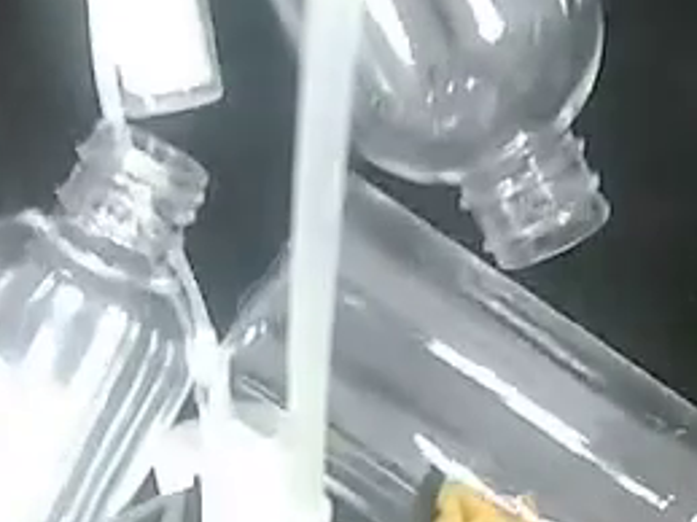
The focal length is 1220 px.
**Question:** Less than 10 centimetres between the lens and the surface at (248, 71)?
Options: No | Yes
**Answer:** No

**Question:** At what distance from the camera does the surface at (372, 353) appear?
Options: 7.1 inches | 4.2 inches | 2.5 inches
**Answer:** 7.1 inches

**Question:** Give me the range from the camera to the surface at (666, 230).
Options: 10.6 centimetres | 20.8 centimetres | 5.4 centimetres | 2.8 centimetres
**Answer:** 20.8 centimetres

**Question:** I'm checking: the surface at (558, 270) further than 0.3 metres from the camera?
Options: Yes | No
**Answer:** No

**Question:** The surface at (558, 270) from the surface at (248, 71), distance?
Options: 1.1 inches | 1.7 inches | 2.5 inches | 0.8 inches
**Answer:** 2.5 inches

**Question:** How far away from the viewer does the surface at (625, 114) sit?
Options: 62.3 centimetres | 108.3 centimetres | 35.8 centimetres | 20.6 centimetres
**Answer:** 20.6 centimetres

